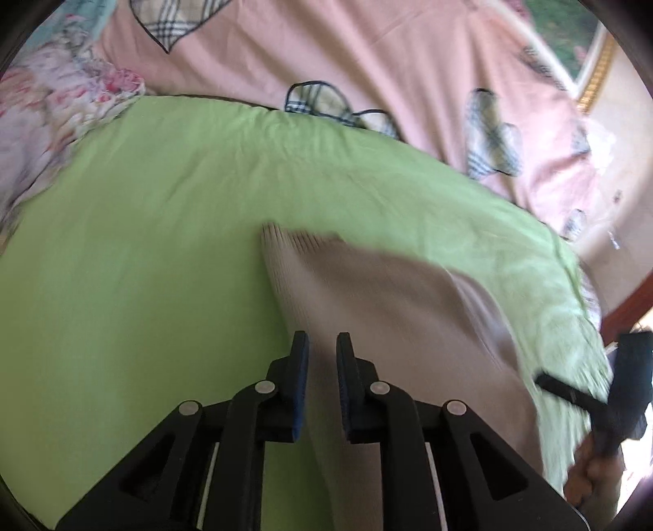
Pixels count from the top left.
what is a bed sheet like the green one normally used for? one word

sleeping

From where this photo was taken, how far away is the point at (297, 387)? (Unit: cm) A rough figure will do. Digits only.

8

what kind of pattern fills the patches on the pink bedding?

a plaid check pattern

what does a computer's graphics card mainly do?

renders images for the display

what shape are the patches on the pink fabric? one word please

hearts

